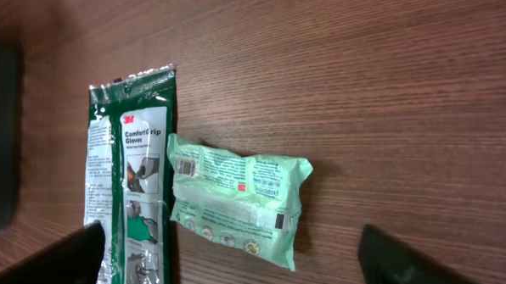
Query: Project the fingertip-to-barcode @ (186,165) vector onto the approach axis: how long is it in cm? Roughly is fine.
Result: 13 centimetres.
Query: how much further forward from fingertips to the packet @ (237,205)
Answer in cm. Roughly is fine.
Result: 9 centimetres.
Query: Does the extended centerline of the gripper come within 4 centimetres of the barcode @ (186,165)?
Result: No.
